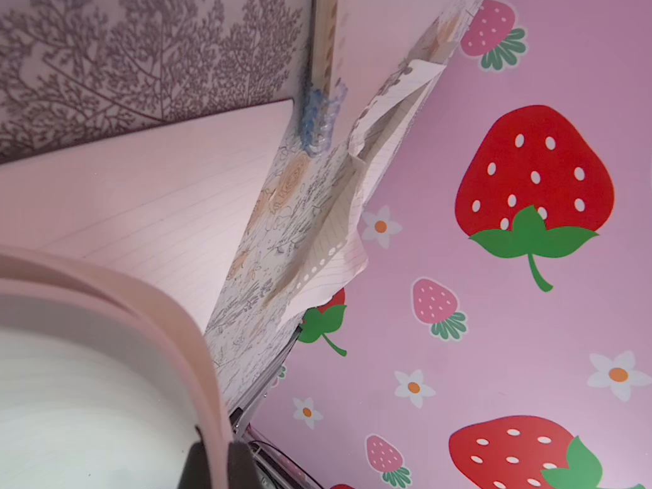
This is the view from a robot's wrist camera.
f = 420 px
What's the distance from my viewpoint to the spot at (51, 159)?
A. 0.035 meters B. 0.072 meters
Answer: B
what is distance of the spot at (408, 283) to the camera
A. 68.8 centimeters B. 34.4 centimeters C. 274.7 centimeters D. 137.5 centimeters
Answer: A
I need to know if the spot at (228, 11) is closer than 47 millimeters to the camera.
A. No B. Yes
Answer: A
